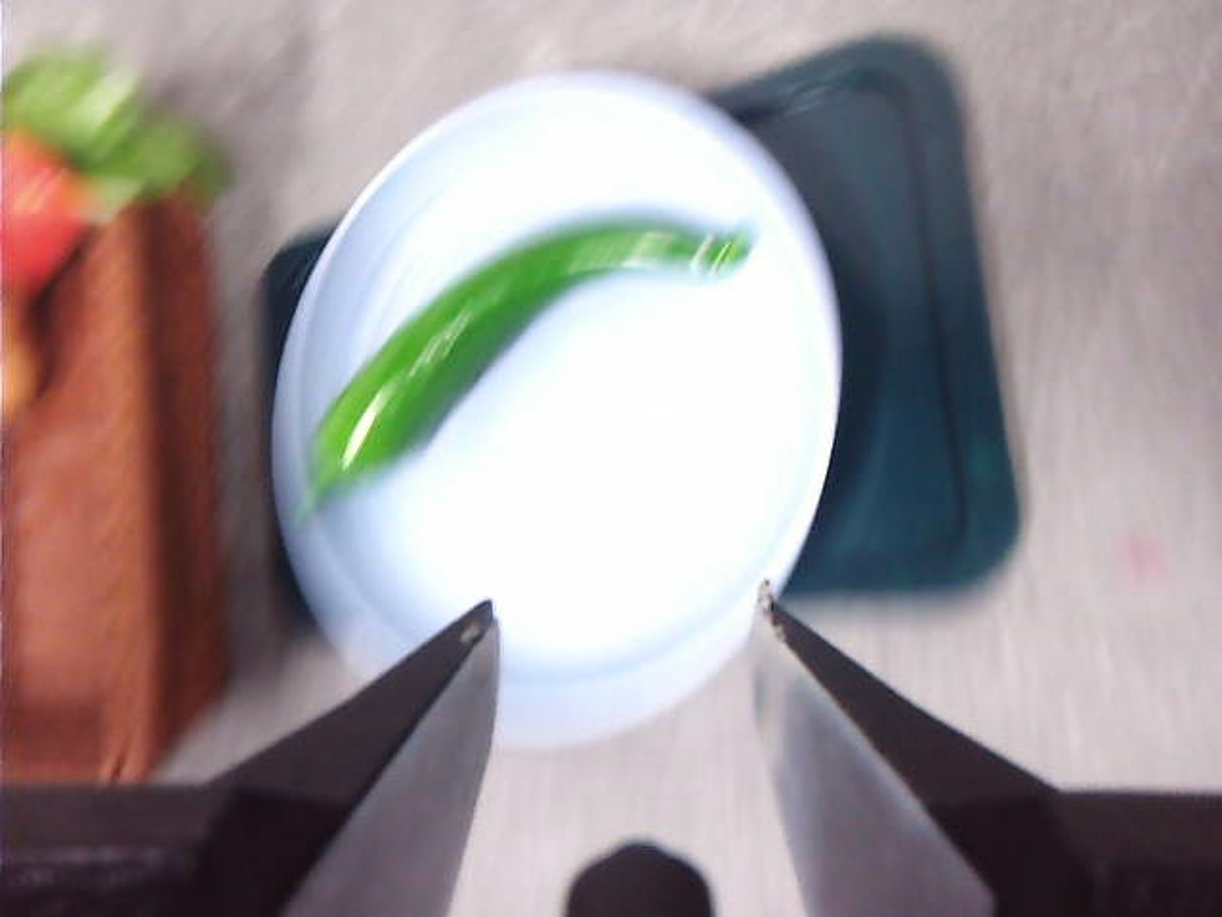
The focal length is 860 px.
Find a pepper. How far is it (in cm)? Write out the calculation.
Location: (489, 335)
Endpoints: (316, 435), (676, 226)
Size in the image = sqrt((676 - 316)^2 + (435 - 226)^2) = 416 px
True size: about 13.9 cm
Distance = focal length * true size / size in the image = 860 * 13.9 / 416 = 28.7 cm
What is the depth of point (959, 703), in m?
0.230
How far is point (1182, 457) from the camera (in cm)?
20.9
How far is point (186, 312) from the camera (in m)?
0.342
